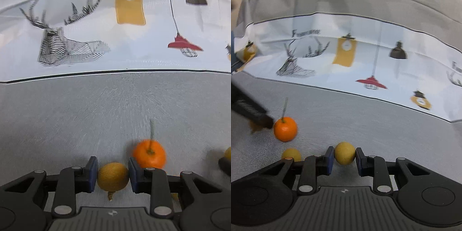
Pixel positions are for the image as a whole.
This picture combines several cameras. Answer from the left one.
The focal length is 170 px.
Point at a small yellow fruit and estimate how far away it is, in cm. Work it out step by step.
Position in the image: (112, 180)
Edges: (100, 188), (127, 168)
Size in the image = √((127 - 100)² + (188 - 168)²) = 34 px
Real size ≈ 2.8 cm
Distance from the camera = focal length × real size / size in the image = 170 × 2.8 / 34 = 14.0 cm
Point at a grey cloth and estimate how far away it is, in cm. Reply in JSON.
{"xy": [50, 131], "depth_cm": 20.7}
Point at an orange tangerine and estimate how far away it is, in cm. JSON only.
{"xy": [148, 154], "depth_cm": 17.4}
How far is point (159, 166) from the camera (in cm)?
17.1
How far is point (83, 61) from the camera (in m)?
0.266
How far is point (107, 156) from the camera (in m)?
0.195
